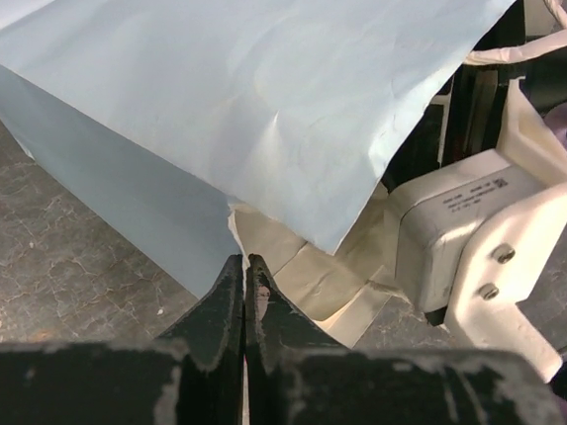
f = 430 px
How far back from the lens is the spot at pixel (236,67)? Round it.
6 in or so.
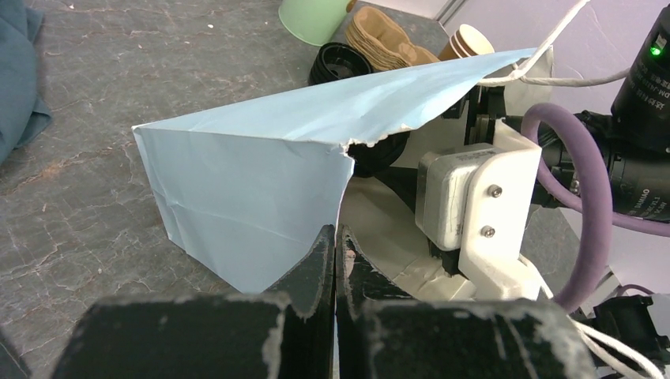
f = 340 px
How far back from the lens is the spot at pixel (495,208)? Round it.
6 in or so.
